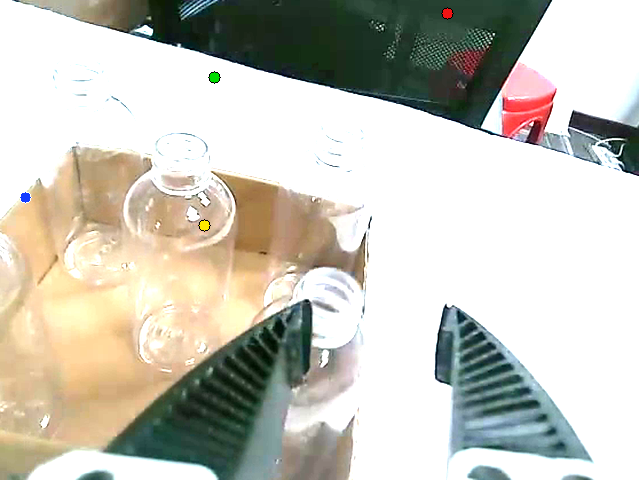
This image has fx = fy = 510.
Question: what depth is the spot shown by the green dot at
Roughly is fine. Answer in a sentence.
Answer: The spot shown by the green dot has a depth from the camera of 19 inches.

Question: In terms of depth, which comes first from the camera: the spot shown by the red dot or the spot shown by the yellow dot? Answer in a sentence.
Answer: Comparing the spot shown by the red dot with the spot shown by the yellow dot, the nearer to the camera is the spot shown by the yellow dot.

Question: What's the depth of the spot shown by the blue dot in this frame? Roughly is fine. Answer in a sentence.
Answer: The distance between the lens and the spot shown by the blue dot is 10 inches.

